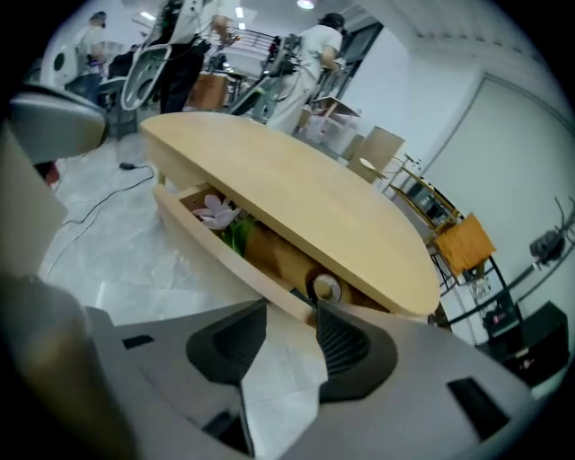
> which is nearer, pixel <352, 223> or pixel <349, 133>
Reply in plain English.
Should be pixel <352, 223>.
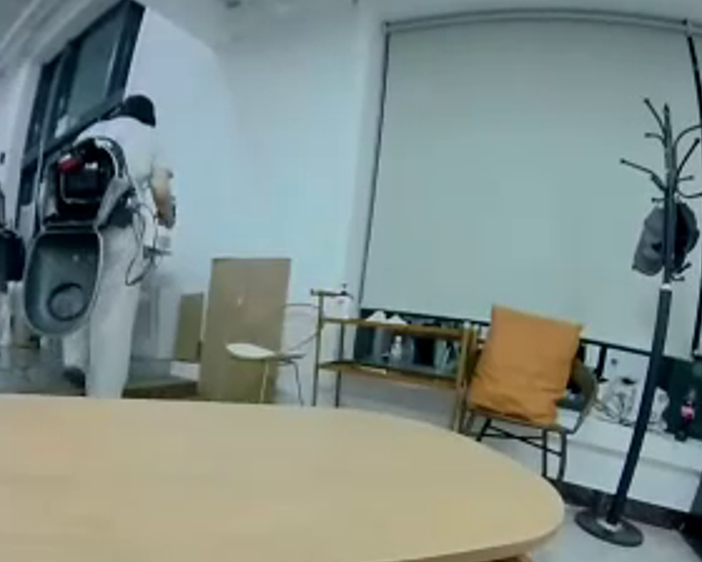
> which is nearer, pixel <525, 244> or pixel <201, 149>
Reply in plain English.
Should be pixel <525, 244>.
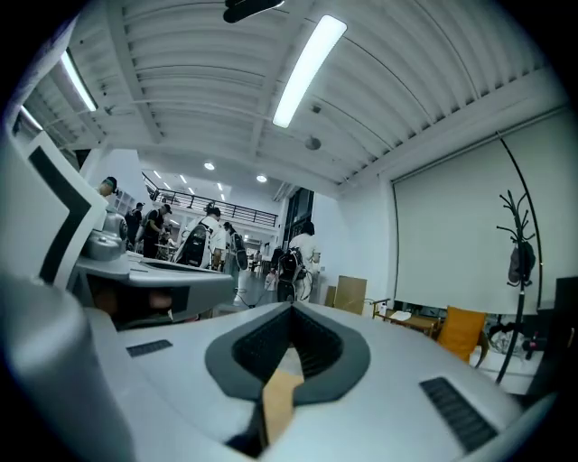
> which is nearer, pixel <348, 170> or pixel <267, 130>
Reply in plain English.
Should be pixel <267, 130>.
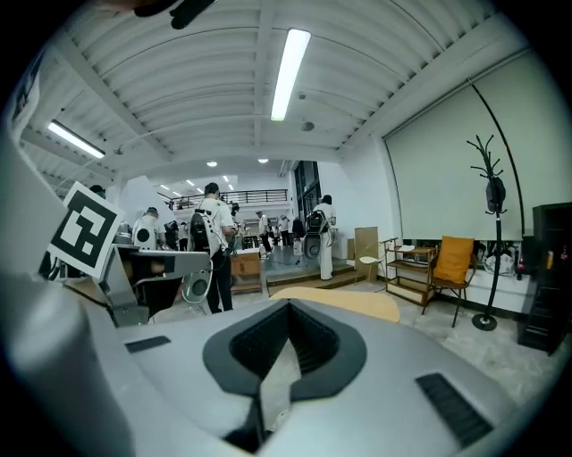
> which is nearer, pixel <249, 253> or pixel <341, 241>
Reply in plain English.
Should be pixel <249, 253>.
